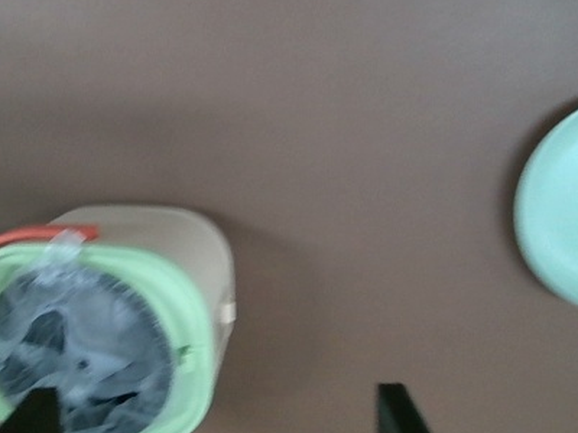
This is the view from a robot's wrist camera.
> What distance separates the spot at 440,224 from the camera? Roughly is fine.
I'd estimate 21 in.
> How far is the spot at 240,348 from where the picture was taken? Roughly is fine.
Close to 23 in.
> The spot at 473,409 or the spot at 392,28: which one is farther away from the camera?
Probably the spot at 473,409.
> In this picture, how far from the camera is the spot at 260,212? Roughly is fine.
About 21 in.
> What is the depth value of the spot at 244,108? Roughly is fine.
I'd estimate 20 in.
